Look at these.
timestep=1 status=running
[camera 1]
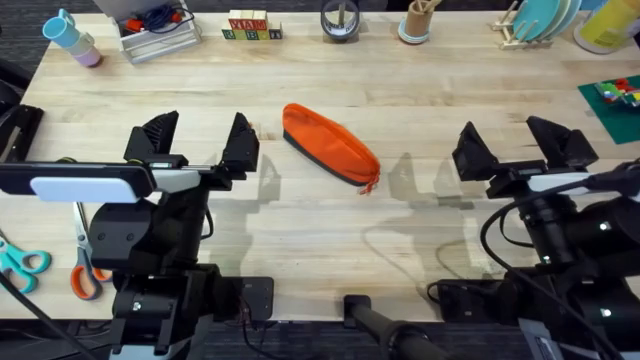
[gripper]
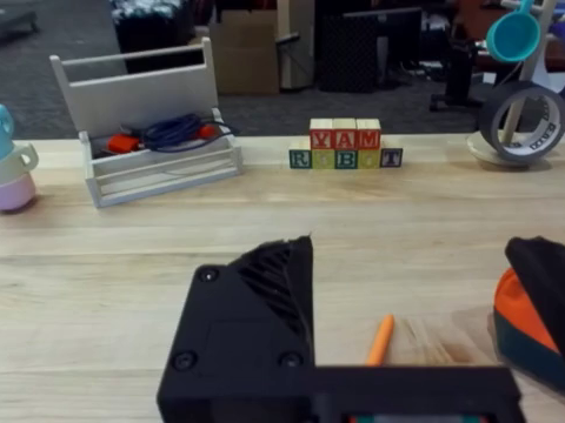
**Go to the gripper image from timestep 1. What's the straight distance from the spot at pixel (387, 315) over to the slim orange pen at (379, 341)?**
approximately 0.03 m

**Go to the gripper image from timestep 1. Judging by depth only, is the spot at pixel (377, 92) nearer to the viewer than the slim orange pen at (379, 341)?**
no

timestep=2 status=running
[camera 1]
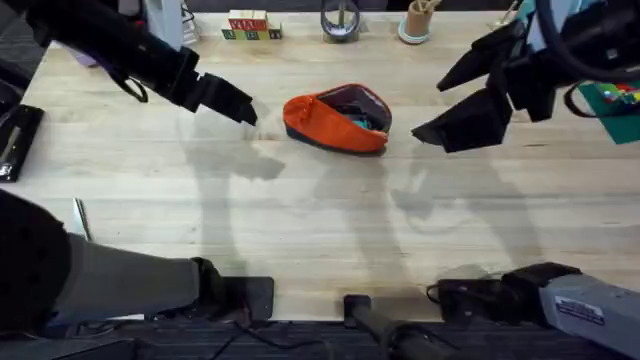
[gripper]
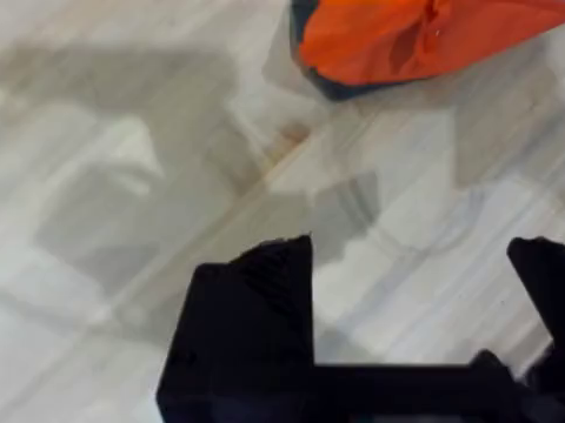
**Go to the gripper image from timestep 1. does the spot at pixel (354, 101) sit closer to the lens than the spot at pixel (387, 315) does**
no

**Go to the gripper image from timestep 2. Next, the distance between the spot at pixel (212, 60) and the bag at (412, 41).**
approximately 0.13 m

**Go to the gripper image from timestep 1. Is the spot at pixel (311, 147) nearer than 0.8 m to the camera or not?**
yes

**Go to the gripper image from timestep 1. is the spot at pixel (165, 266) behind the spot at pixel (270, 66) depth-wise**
no

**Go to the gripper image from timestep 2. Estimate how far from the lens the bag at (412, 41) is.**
approximately 0.26 m

